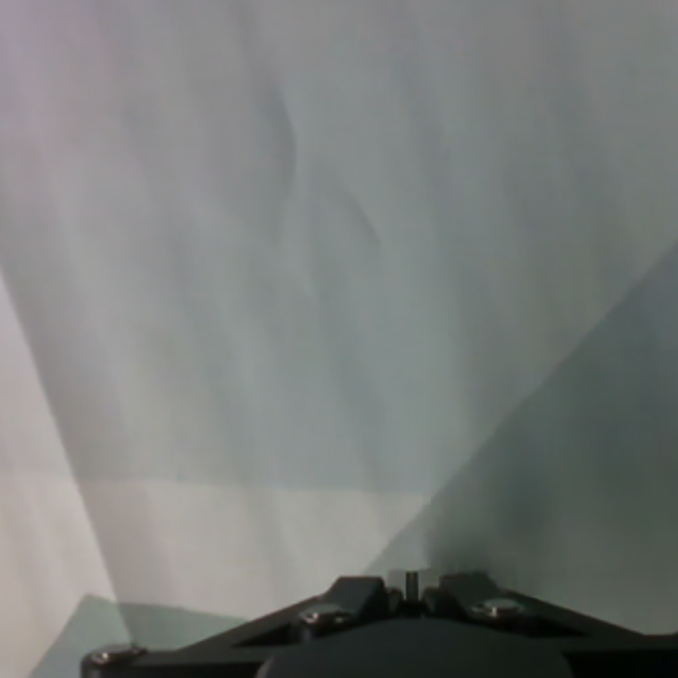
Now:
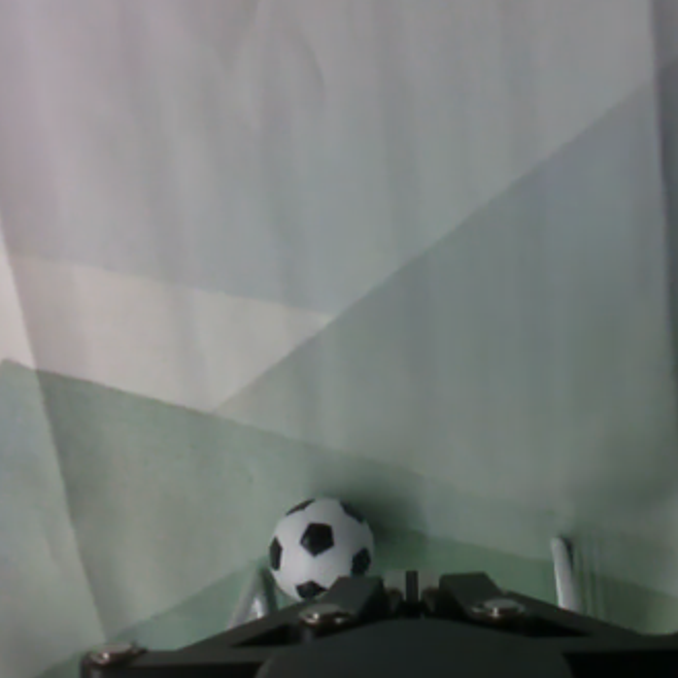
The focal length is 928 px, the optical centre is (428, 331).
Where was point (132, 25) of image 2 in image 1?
[177, 220]
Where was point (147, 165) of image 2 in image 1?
[210, 362]
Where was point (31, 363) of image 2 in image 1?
[120, 595]
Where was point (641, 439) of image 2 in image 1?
out of view
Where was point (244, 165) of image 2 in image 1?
[309, 345]
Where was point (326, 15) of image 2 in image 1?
[371, 169]
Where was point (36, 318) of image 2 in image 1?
[119, 545]
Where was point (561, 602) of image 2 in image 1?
out of view
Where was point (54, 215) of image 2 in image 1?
[124, 431]
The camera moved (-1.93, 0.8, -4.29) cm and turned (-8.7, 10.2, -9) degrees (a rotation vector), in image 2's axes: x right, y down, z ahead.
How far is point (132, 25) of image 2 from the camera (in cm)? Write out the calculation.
Same point in image 1: (177, 220)
Lens distortion: small
Corrected for the turn = (177, 220) rotated by (8.7, -10.2, 9) degrees = (11, 4)
Disparity in x = 11 - 132 = -121 px
Pixels from centre = 11 - 428 = -417 px
Depth = (focal length * move right - pixels from centre * move ahead) / disparity = (928 * (-1.93) - (-417) * (-4.29)) / (-121) = (-1791.04 - 1788.93) / (-121) = -3579.97 / (-121) = 29.6 cm
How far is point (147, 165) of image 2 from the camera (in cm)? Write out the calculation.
Same point in image 1: (210, 362)
Lens distortion: small
Corrected for the turn = (210, 362) rotated by (8.7, -10.2, 9) degrees = (32, 168)
Disparity in x = 32 - 147 = -115 px
Pixels from centre = 32 - 428 = -396 px
Depth = (focal length * move right - pixels from centre * move ahead) / disparity = (928 * (-1.93) - (-396) * (-4.29)) / (-115) = (-1791.04 - 1698.84) / (-115) = -3489.88 / (-115) = 30.3 cm
